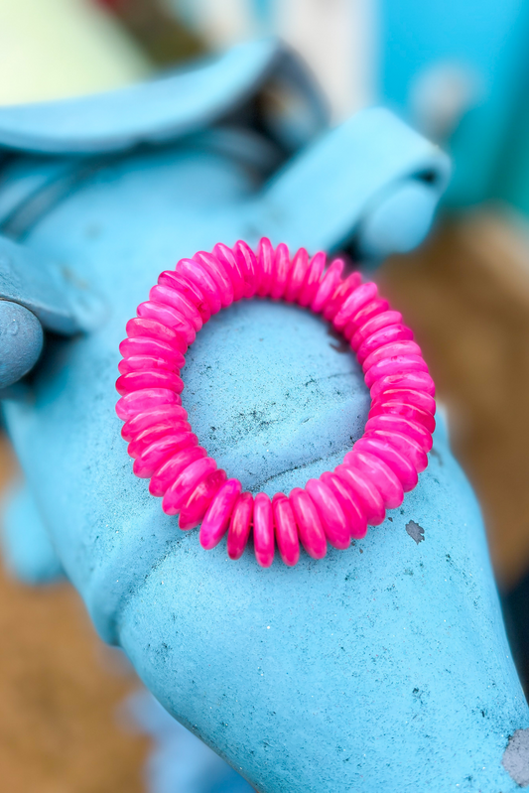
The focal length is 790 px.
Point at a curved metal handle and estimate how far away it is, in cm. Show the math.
Pixel: (356, 189)
Endpoints: (253, 220), (448, 161)
Apparent span = √((448 - 253)² + (220 - 161)²) = 204 px
True span ≈ 5.2 cm
Depth = focal length × true span / apparent span = 790 × 5.2 / 204 = 20.1 cm
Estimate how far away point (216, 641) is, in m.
0.158
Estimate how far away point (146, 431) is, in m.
0.158
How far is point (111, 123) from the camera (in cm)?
21.2
